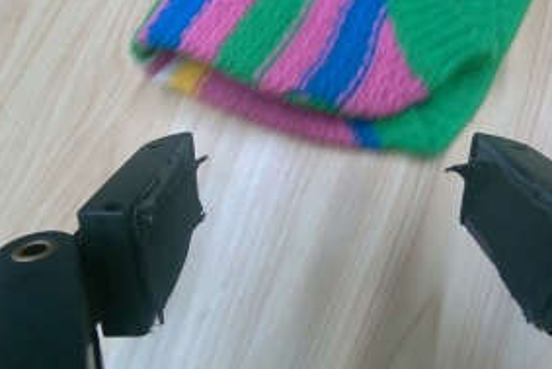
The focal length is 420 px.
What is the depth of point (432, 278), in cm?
13.2
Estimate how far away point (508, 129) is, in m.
0.146
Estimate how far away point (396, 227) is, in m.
0.140
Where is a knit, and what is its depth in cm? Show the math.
Position in the image: (332, 34)
Edges: (135, 43), (508, 43)
Size in the image = 508 − 135 = 373 px
Physical size ≈ 15.3 cm
Depth = focal length × physical size / size in the image = 420 × 15.3 / 373 = 17.2 cm
